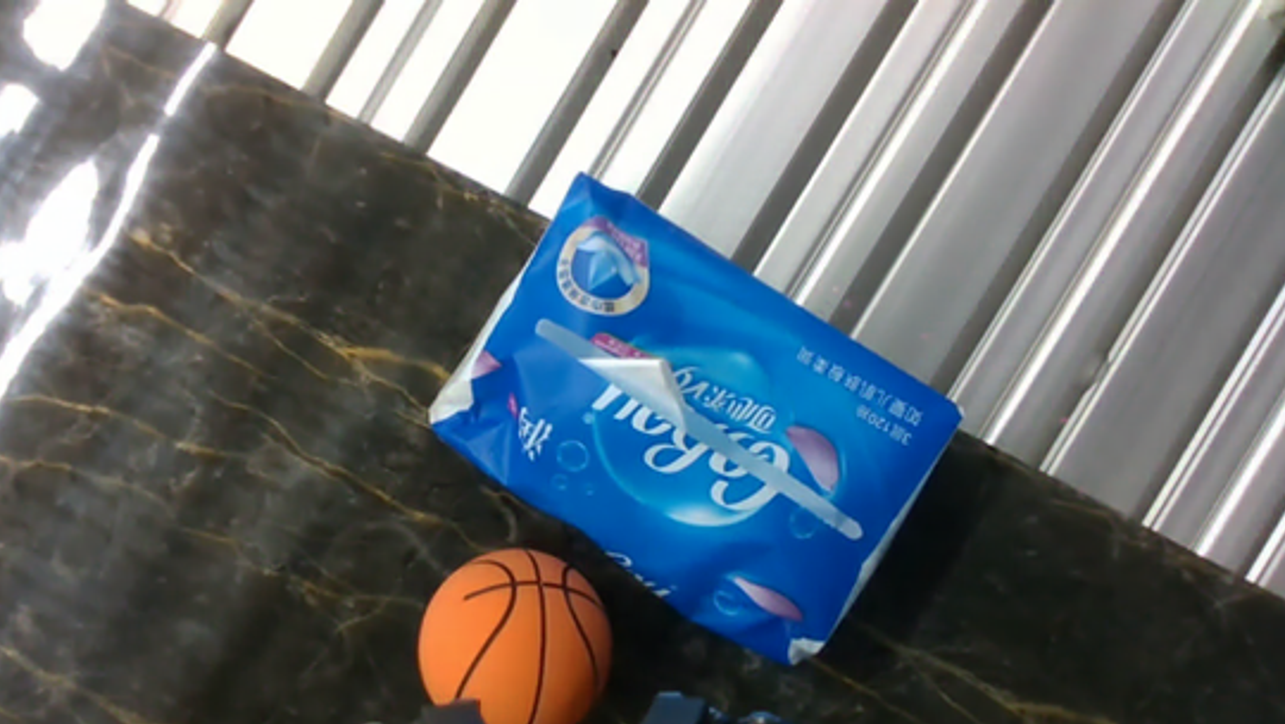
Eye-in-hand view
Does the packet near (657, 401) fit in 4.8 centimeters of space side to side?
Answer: No
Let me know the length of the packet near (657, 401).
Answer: 13.7 centimeters
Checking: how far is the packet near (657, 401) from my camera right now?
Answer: 31.3 centimeters
